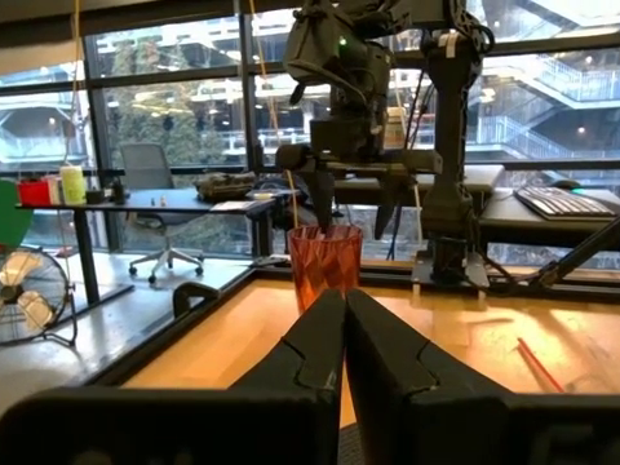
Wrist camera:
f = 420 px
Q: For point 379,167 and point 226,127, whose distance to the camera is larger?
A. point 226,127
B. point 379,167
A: A
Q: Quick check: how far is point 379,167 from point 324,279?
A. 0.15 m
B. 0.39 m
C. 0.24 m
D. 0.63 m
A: A
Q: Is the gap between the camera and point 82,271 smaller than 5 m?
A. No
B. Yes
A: B
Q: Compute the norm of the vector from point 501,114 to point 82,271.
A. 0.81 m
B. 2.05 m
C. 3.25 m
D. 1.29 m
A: C
